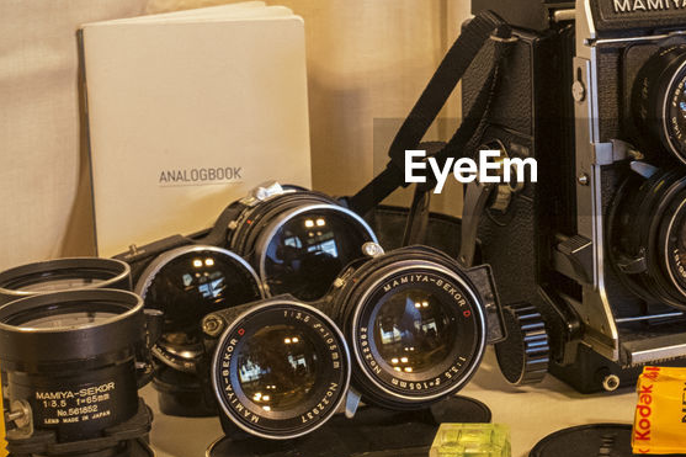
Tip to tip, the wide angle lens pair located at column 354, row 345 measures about 11.3 centimeters.
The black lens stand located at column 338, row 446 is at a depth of 76.8 centimeters.
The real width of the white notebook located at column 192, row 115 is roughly 12.5 centimeters.
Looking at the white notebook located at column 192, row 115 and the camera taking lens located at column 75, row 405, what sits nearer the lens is the camera taking lens.
